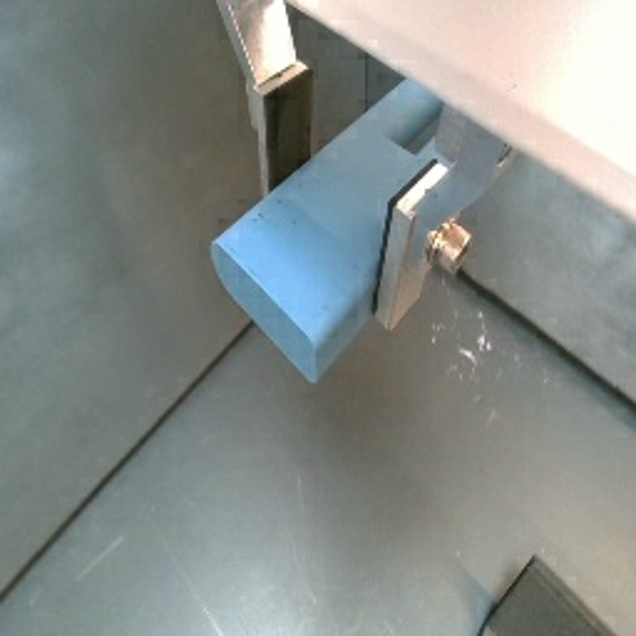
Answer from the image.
<question>Compute the depth of point column 272, row 214 in camera coordinates. Measure in mm.</question>
<answer>144</answer>
<question>Need to know the nearer one: point column 371, row 157 or point column 50, row 545.</question>
<answer>point column 371, row 157</answer>
<question>Range to point column 264, row 470 (mm)?</question>
<answer>252</answer>
<question>What is the depth value of point column 214, row 383 (mm)?</question>
<answer>279</answer>
